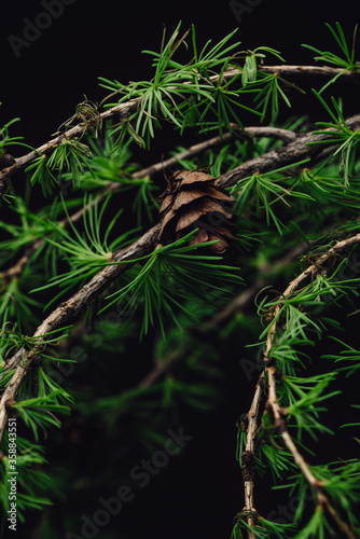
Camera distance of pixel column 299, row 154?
The range from the camera to pixel column 299, row 154 is 232 mm.
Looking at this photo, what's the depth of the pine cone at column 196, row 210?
The depth of the pine cone at column 196, row 210 is 216 mm.
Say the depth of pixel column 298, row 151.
The camera is separated from pixel column 298, row 151 by 232 mm.
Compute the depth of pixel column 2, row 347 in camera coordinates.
Looking through the camera, pixel column 2, row 347 is about 217 mm away.
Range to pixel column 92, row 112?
The estimated depth of pixel column 92, row 112 from the camera is 211 mm.
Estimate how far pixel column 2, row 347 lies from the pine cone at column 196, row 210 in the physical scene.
The straight-line distance between the pine cone at column 196, row 210 and pixel column 2, row 347 is 75 mm.
